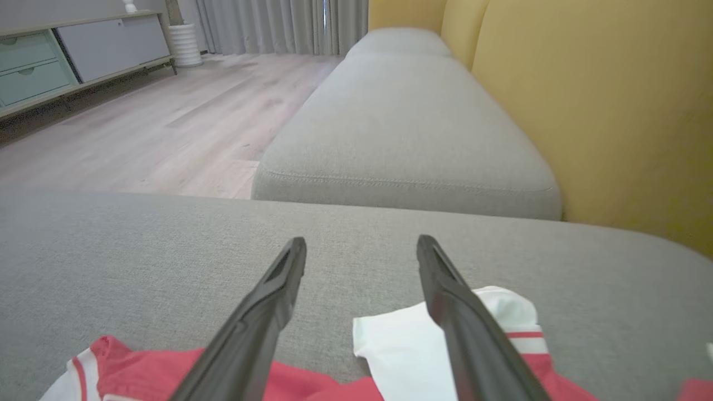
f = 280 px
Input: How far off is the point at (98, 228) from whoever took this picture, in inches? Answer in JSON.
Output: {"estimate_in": 11.6}
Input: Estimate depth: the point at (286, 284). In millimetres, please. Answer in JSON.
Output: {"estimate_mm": 85}
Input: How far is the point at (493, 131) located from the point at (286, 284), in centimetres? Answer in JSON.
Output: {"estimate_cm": 60.1}
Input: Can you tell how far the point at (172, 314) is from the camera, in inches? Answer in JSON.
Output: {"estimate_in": 8.2}
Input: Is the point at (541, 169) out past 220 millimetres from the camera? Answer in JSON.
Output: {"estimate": true}
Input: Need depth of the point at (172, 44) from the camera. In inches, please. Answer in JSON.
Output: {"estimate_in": 93.7}
